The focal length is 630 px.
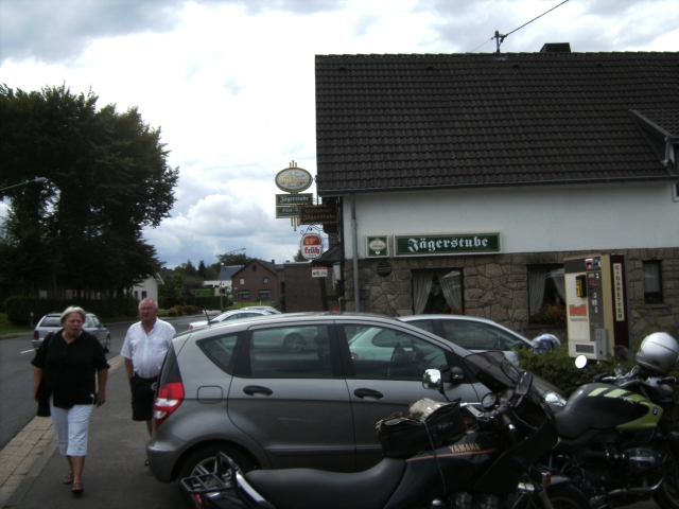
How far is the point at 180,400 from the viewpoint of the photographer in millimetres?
5012

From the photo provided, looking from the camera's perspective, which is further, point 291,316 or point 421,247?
point 421,247

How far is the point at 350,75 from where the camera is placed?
1764 cm

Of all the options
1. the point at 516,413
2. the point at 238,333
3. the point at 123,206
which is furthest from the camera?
the point at 123,206

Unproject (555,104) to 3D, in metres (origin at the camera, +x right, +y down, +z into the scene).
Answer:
(5.87, -4.08, 17.12)

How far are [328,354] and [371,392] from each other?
0.48 meters

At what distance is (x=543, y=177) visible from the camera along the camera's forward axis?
578 inches

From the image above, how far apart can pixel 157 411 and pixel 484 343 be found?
5.19 metres

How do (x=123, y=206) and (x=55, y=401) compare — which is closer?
(x=55, y=401)

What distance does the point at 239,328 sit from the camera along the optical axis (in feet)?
17.5

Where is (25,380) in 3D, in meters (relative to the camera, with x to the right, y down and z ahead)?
(-7.29, 2.92, 14.64)

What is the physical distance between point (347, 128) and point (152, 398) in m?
10.7

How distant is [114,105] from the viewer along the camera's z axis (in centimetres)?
4881

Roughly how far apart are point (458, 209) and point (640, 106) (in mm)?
6443

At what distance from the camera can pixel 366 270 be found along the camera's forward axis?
14.6 meters

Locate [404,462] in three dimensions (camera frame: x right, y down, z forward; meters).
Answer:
(0.34, 1.10, 3.32)

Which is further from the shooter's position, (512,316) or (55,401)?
(512,316)

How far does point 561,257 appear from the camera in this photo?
1482 cm

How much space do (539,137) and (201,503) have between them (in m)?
14.8

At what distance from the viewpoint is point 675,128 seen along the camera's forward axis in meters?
15.4

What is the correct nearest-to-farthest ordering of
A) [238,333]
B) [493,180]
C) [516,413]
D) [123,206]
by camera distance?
[516,413], [238,333], [493,180], [123,206]

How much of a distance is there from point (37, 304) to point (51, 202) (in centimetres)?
770

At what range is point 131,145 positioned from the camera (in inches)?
1914
